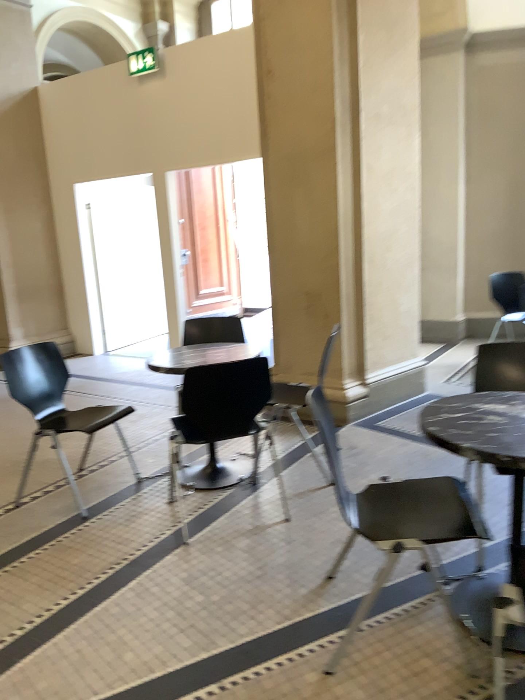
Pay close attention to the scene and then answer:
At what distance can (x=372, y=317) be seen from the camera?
4.24m

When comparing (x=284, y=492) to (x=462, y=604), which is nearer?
(x=462, y=604)

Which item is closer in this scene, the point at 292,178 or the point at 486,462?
the point at 486,462

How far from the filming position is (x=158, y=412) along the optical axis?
14.8 feet

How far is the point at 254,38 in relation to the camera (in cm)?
405

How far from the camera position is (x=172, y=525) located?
2.81 meters

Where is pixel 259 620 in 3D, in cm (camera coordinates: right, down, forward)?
(-1, 98, 209)

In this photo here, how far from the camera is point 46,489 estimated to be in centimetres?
331

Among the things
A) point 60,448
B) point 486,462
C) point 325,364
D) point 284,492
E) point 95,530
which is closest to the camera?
point 486,462

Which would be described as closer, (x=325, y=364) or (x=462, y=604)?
(x=462, y=604)

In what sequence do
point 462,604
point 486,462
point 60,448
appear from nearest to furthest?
point 486,462 < point 462,604 < point 60,448

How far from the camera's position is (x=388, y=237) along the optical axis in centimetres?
424

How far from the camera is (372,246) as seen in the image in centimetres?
413

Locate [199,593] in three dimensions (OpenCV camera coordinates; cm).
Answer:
(-25, 95, 227)

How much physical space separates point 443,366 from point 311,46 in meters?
2.72

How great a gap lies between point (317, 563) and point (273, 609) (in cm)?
33

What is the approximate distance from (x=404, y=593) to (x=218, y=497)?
1169 millimetres

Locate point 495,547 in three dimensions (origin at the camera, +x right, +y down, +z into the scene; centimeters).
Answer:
(97, 83, 244)

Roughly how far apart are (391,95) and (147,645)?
3.71m

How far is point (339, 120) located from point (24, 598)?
323cm

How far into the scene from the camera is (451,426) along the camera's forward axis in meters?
1.87

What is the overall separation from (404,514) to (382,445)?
5.90 feet

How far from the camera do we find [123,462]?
142 inches
